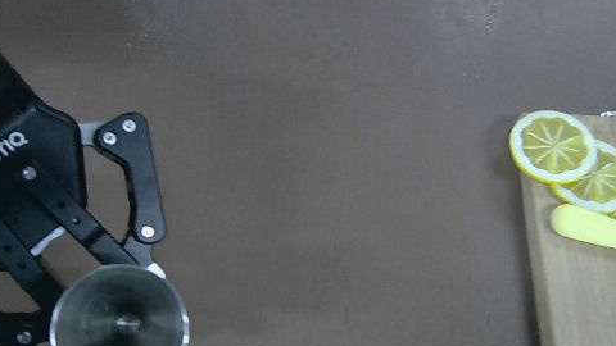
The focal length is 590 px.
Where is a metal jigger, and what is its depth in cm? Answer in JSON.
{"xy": [118, 331], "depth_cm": 24.6}
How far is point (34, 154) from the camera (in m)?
0.239
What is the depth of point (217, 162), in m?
0.441
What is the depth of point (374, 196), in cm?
43.1
